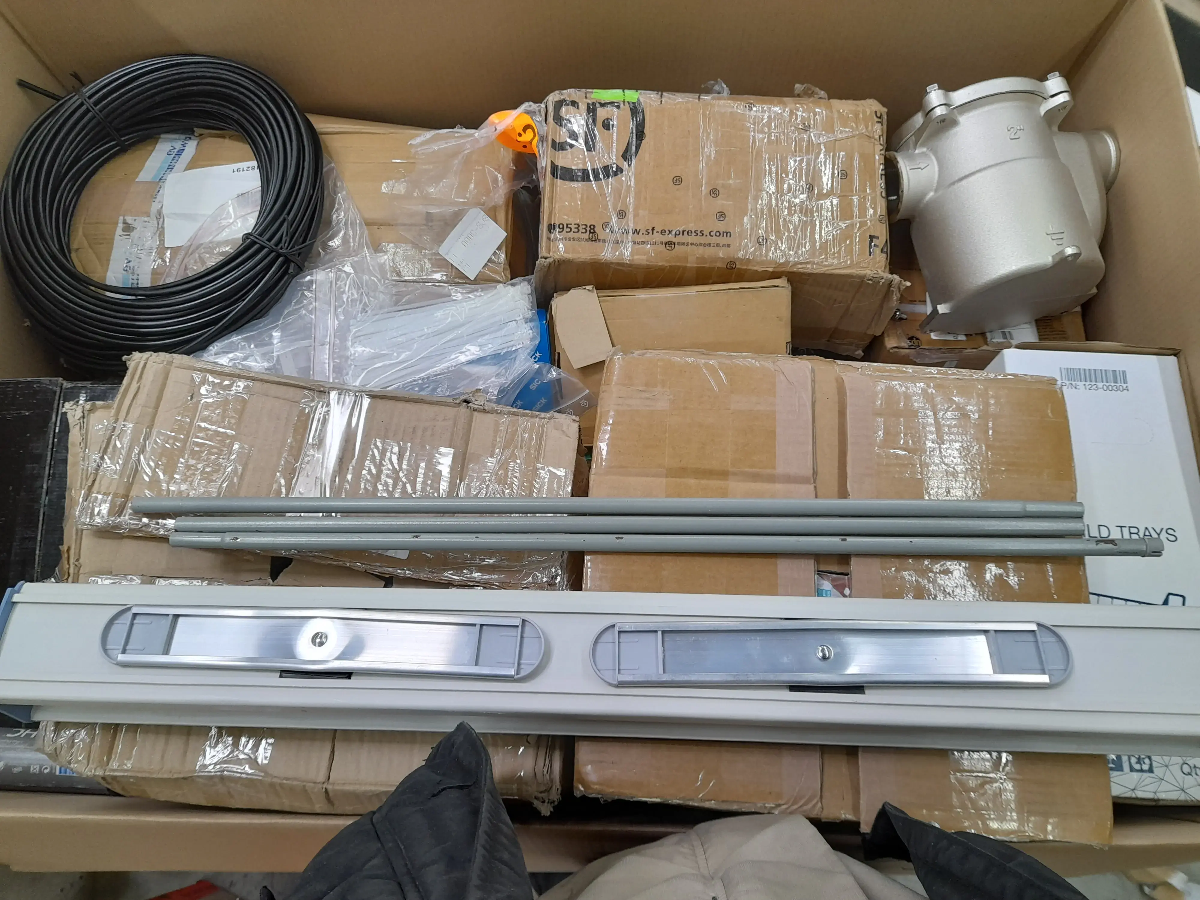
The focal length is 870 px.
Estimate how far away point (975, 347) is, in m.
0.968
